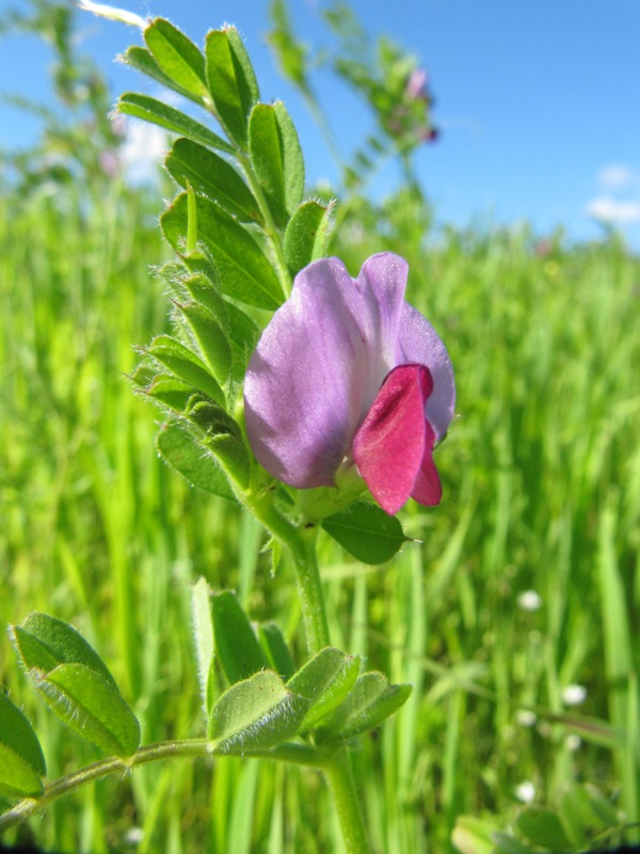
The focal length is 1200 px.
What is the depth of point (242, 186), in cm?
11.6
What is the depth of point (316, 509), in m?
0.103
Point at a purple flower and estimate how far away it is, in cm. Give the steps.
Location: (351, 384)
Edges: (332, 258), (383, 508)
Apparent span = sqrt((383 - 332)^2 + (508 - 258)^2) = 255 px
True span: about 2.0 cm
Distance = focal length * true span / apparent span = 1200 * 2.0 / 255 = 9.4 cm
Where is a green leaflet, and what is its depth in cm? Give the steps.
Location: (76, 683)
Edges: (25, 620), (132, 753)
Apparent span = sqrt((132 - 25)^2 + (753 - 620)^2) = 171 px
True span: about 1.4 cm
Distance = focal length * true span / apparent span = 1200 * 1.4 / 171 = 9.8 cm
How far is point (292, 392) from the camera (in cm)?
9.6
